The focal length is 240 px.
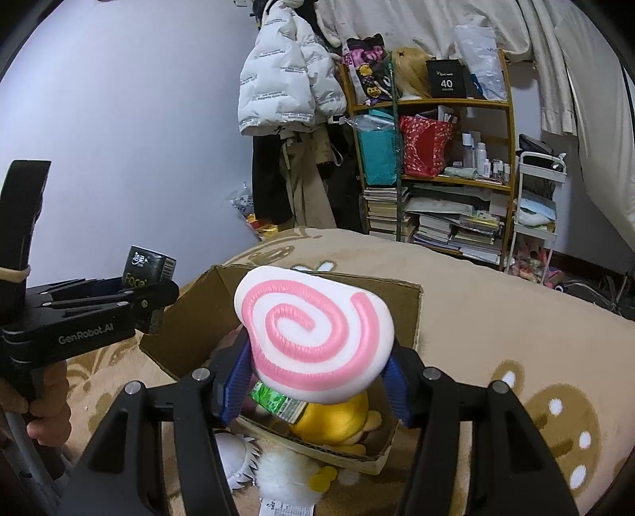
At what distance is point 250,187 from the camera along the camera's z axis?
1252mm

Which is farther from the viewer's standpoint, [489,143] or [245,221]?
[245,221]

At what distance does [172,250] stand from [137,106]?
2.545ft

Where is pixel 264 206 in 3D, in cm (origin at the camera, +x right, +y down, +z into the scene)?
(-25.5, -27.5, 115.0)

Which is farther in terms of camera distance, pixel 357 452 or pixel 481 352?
pixel 481 352

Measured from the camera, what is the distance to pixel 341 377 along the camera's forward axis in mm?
85

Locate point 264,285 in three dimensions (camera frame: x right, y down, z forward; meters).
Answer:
(-0.023, 0.010, 0.109)

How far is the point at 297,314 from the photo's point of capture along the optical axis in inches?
3.91

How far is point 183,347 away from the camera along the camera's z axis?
0.248m

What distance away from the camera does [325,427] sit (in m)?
0.162

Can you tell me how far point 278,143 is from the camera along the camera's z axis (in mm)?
1012

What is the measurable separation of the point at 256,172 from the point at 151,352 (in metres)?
1.025

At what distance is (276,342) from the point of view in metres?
0.096

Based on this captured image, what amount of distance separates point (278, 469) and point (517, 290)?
401 millimetres

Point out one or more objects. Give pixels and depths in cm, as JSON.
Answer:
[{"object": "white fluffy toy", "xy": [286, 472], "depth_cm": 13.7}, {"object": "round yellow plush", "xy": [337, 420], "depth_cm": 16.3}, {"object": "raised pink swirl", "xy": [337, 330], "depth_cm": 9.2}]

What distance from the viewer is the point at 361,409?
16.9cm

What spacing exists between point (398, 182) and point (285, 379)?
0.927 metres
